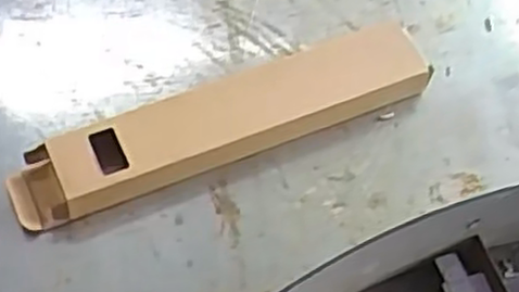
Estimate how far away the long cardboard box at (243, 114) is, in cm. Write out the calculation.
Edges: (10, 197), (418, 50)
Actual size: about 35.0 cm
Size in the image = sqrt((418 - 10)^2 + (197 - 50)^2) = 434 px
Focal length: about 800 px
Depth = focal length * actual size / size in the image = 800 * 35.0 / 434 = 64.5 cm
